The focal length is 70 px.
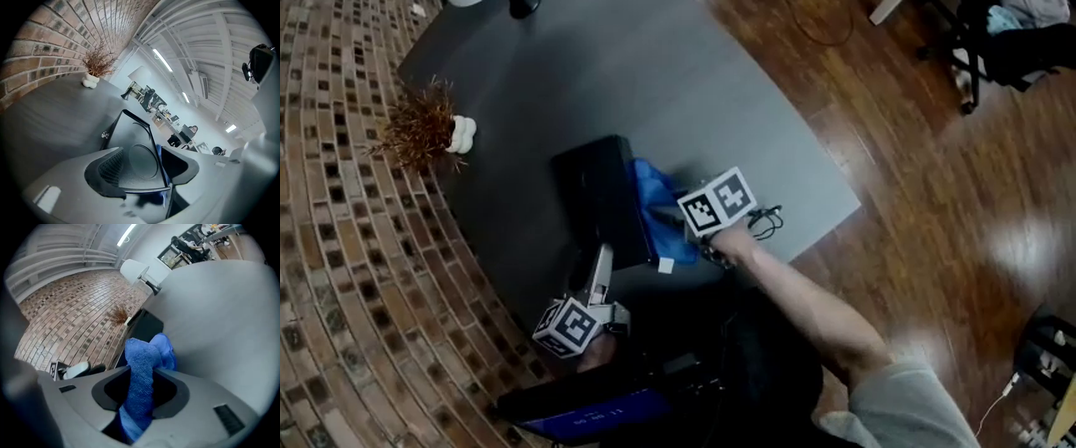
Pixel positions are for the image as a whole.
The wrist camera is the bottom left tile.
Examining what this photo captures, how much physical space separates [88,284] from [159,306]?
141.5cm

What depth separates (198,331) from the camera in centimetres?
9.4

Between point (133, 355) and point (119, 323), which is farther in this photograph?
point (119, 323)

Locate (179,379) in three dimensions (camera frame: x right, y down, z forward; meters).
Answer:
(0.044, 0.049, 0.062)

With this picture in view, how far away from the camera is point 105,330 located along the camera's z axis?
713 mm

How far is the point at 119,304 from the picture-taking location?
41.04 inches

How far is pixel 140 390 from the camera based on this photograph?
8.2 centimetres

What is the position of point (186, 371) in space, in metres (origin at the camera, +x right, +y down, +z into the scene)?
(0.068, 0.054, 0.083)

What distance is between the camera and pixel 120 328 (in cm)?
85.0

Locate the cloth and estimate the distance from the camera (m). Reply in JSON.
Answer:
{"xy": [143, 368], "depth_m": 0.093}

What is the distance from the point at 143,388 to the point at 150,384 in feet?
0.041

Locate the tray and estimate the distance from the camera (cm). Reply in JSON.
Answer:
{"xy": [148, 326], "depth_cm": 17.8}

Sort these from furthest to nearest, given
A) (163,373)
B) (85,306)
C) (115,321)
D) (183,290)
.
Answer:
1. (85,306)
2. (115,321)
3. (183,290)
4. (163,373)

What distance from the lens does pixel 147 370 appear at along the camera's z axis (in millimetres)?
92

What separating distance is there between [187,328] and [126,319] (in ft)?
1.672

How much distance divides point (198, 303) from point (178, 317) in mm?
60

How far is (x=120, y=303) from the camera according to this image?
1.092 metres

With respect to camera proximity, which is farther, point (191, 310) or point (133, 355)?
point (191, 310)

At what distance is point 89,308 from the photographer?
70.5 cm
